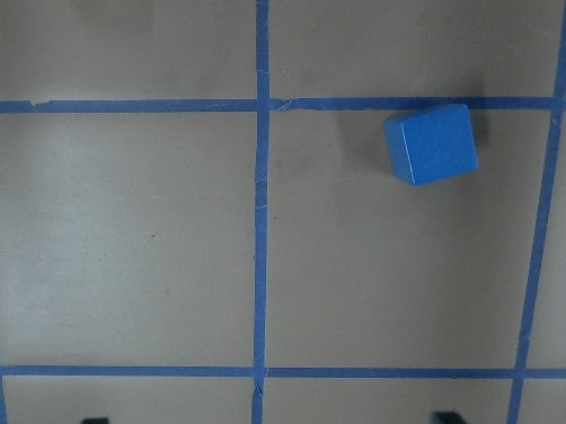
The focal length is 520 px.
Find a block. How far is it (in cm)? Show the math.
Position in the image: (432, 147)
Opposite edges: (390, 155), (473, 134)
Apparent size = √((473 − 390)² + (155 − 134)²) = 86 px
Real size ≈ 6.2 cm
Distance = focal length × real size / apparent size = 520 × 6.2 / 86 = 37.5 cm
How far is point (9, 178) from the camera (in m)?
0.446
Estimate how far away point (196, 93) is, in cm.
42.6
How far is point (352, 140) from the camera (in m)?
0.432
